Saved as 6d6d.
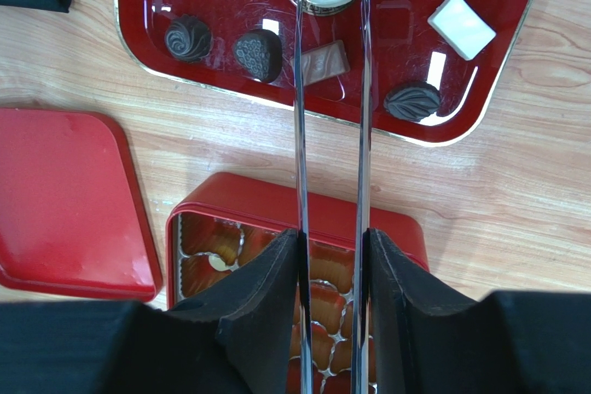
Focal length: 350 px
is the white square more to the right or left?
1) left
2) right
2
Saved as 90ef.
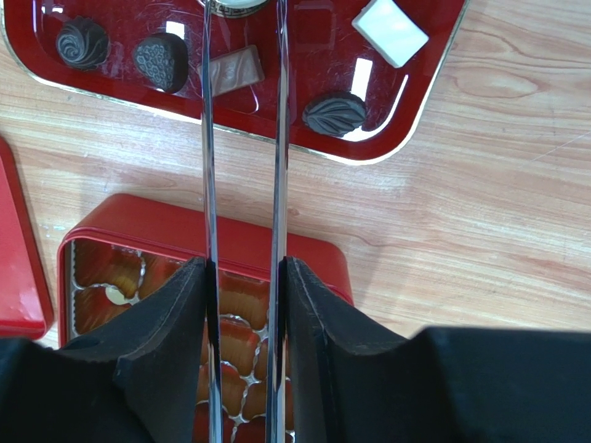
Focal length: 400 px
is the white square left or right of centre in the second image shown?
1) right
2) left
1
